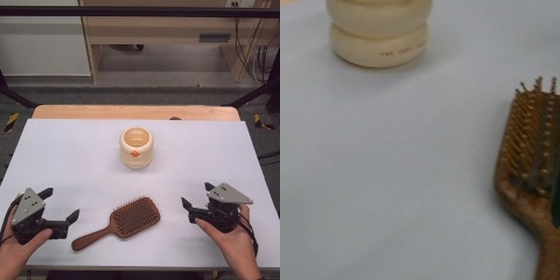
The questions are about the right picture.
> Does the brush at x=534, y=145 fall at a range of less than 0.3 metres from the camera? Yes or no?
Yes.
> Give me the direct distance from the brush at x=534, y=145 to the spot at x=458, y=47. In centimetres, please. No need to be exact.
17 centimetres.
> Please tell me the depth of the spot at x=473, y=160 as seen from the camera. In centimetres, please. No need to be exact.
26 centimetres.
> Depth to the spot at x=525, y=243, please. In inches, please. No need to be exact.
8 inches.
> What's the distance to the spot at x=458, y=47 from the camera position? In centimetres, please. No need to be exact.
38 centimetres.
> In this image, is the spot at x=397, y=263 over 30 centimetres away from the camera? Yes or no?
No.
